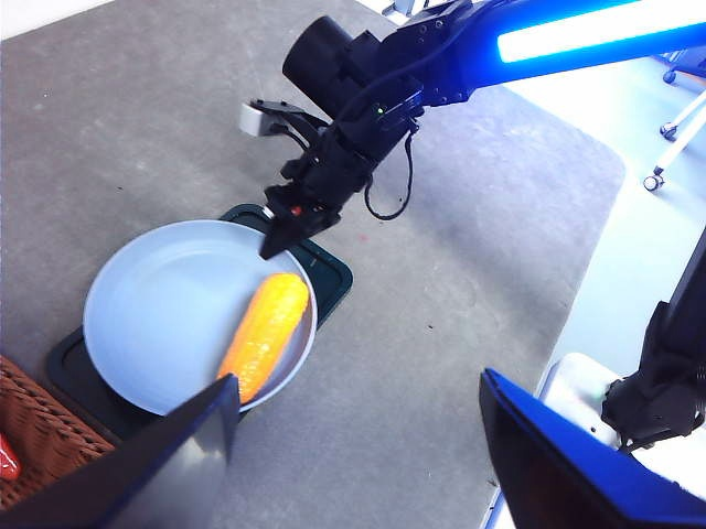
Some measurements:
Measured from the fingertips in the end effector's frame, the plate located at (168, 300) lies 19.0 cm left, 13.4 cm down and 34.4 cm forward.
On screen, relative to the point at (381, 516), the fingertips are higher.
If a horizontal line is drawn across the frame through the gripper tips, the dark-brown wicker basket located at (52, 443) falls below it.
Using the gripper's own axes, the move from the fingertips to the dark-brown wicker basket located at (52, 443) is 22.1 cm left, 17.4 cm down and 18.6 cm forward.
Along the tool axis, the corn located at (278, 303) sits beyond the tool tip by 32.4 cm.
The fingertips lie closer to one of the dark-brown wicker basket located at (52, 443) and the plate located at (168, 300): the dark-brown wicker basket.
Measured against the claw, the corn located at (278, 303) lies left.
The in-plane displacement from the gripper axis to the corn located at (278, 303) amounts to 7.9 cm left and 12.8 cm down.
